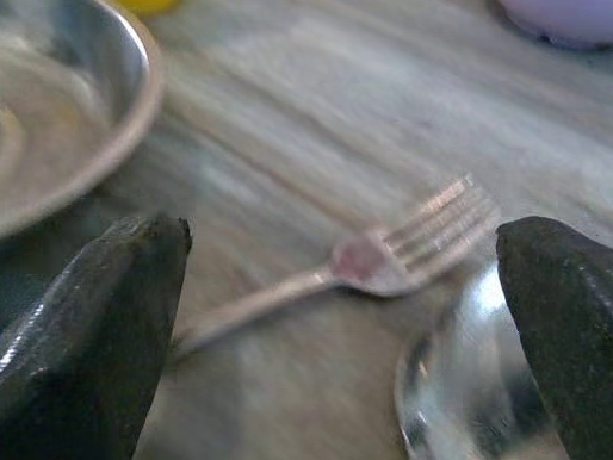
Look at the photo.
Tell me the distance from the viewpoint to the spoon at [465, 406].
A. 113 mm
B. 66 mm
A
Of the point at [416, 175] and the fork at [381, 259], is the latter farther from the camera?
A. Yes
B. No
B
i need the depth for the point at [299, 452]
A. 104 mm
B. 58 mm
A
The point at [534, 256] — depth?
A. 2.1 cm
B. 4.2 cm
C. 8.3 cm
C
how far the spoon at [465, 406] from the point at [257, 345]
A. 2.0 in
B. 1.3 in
A
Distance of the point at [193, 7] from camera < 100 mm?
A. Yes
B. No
B
